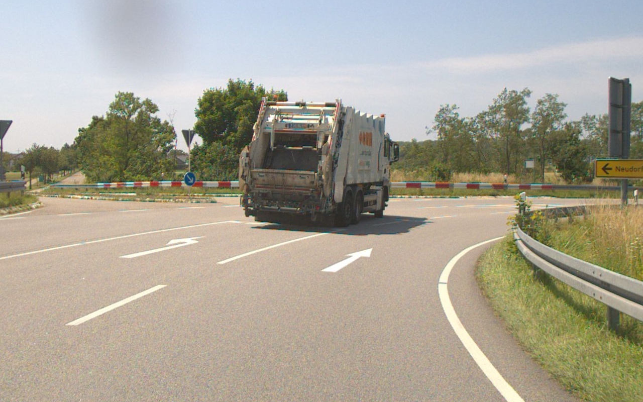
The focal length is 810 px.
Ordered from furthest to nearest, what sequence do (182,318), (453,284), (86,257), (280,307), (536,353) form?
(86,257), (453,284), (280,307), (182,318), (536,353)

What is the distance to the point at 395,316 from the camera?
29.8ft

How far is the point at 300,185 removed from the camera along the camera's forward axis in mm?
22283

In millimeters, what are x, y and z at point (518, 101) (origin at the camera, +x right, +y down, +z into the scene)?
(14791, -7153, 61704)

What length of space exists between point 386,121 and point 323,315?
67.1 ft

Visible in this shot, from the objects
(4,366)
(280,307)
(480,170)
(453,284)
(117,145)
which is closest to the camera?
(4,366)

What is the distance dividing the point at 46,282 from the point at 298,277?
3.70 m

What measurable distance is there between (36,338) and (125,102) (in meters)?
69.5

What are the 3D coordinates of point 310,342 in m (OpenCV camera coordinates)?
(-0.11, 1.27, 7.66)

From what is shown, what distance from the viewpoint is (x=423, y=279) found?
12.9m

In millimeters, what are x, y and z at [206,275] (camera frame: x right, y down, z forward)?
(-1733, 1062, 12197)

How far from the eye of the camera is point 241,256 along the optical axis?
1513 centimetres

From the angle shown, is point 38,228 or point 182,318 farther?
point 38,228

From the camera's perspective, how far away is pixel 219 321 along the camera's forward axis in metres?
8.58

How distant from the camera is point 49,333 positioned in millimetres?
7654

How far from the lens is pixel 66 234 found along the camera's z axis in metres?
18.0

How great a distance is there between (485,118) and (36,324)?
57.4 meters

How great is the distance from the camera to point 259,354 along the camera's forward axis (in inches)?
278

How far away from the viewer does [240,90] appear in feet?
220

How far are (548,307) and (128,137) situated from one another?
70622mm

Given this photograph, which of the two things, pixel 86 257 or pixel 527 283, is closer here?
pixel 527 283

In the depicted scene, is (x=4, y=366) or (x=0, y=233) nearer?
(x=4, y=366)

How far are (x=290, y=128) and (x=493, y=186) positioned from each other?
30.1 meters
